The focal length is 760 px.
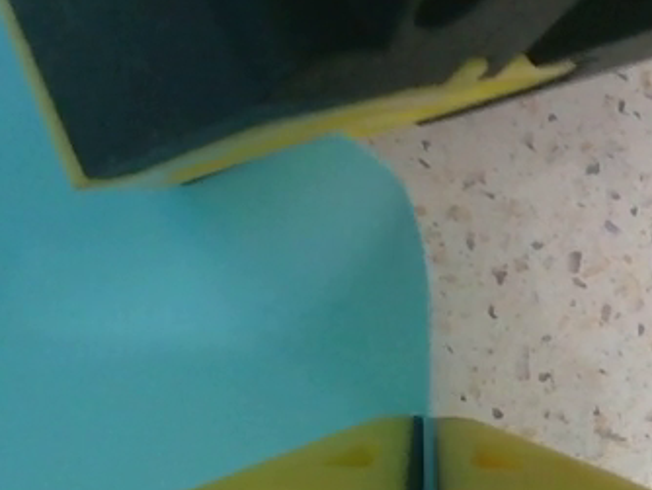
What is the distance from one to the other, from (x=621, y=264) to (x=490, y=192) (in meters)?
0.025

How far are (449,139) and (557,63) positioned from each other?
57mm

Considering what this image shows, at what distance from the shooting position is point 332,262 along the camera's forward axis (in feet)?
0.421

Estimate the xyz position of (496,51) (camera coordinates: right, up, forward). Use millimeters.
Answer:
(14, 16, 61)

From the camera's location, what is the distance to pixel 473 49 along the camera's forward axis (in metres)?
0.058

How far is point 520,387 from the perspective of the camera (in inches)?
4.93

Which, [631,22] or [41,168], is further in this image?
[41,168]

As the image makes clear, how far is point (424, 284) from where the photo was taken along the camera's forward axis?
0.424ft

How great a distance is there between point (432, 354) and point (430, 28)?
3.33 inches

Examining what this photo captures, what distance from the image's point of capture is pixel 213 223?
129 mm

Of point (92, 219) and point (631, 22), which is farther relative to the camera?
point (92, 219)

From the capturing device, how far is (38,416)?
0.134 m

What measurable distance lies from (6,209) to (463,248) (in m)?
0.076

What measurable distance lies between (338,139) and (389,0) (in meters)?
0.082

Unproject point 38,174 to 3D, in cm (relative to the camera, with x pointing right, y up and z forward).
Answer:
(-4.7, 1.2, 13.0)

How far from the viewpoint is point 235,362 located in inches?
5.09

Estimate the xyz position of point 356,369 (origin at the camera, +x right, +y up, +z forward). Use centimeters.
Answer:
(0.5, -2.0, 12.8)

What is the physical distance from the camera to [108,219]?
0.127 m

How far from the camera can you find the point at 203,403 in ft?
0.424
